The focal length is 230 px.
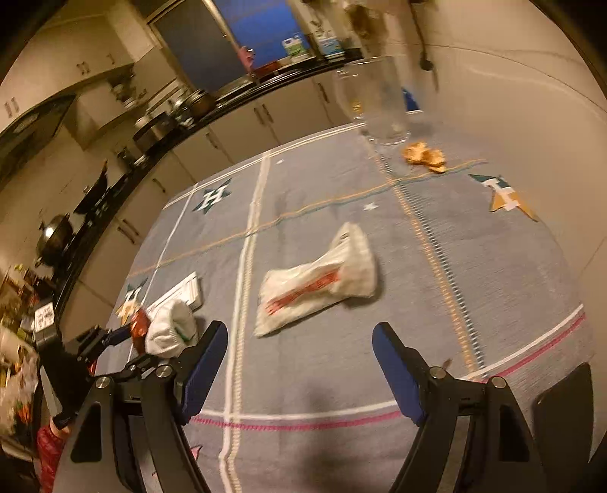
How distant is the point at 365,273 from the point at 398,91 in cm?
31.3

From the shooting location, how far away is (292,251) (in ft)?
0.873

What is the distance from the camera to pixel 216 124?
4.117 feet

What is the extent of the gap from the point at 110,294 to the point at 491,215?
50.05 inches

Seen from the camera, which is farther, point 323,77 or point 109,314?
point 323,77

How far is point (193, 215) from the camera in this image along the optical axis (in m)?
0.442

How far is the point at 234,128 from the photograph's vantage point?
1.289 m

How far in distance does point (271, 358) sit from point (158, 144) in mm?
1750

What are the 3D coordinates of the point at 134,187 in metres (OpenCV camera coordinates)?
(-0.947, -0.431, 1.046)

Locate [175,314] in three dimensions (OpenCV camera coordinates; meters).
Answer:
(-0.133, 0.057, 0.221)

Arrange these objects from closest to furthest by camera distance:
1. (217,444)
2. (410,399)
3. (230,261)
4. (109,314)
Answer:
(410,399)
(217,444)
(230,261)
(109,314)

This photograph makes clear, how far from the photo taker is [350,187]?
0.298 meters

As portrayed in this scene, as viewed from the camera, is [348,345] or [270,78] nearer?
[348,345]

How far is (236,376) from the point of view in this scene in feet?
0.644

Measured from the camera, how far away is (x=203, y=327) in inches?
9.81

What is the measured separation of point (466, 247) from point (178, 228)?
19.29 inches

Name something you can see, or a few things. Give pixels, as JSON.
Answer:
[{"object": "clear glass jug", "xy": [376, 102]}]

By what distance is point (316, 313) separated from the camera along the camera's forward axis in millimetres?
208
